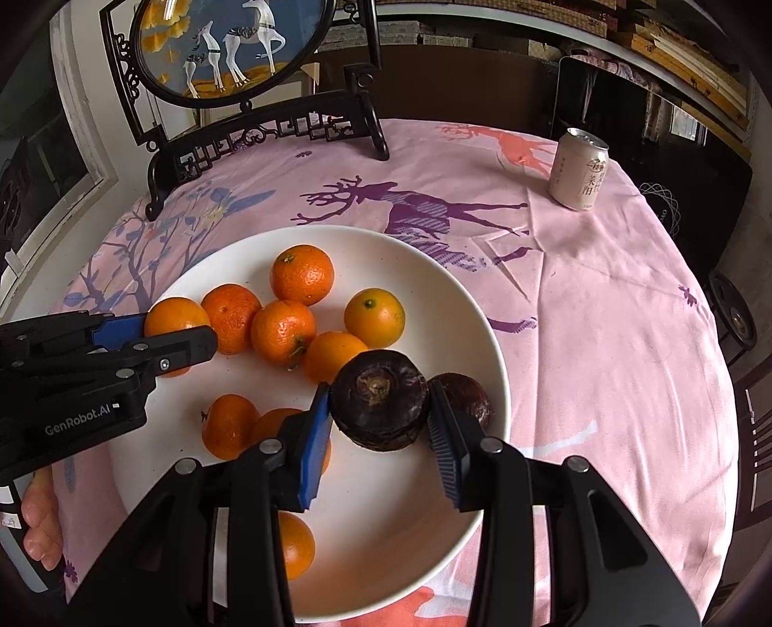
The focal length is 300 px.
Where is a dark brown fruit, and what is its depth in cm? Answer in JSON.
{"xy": [379, 395], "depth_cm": 11.0}
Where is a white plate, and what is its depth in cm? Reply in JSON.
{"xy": [381, 519], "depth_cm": 12.6}
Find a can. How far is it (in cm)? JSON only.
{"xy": [580, 164], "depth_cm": 23.7}
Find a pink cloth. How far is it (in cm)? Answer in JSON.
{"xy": [599, 314], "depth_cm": 19.1}
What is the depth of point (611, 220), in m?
0.266
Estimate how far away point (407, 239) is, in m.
0.246
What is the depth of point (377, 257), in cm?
20.7
